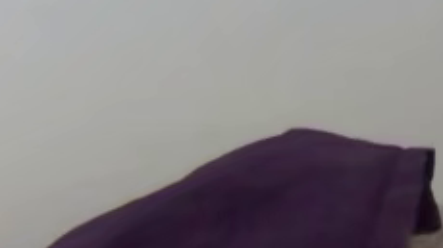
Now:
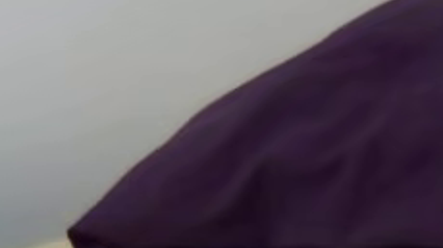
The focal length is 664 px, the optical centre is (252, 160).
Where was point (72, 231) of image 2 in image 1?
out of view
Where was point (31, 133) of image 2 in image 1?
out of view
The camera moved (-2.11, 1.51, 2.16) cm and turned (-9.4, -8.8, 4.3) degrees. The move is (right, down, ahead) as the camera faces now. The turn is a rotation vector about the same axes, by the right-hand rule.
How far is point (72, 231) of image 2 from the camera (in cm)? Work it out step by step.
Match in image 1: out of view, so can't triangulate
Depth by eye ≈ 38.6 cm
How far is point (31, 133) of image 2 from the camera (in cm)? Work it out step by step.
Match in image 1: out of view, so can't triangulate
Depth by eye ≈ 67.6 cm
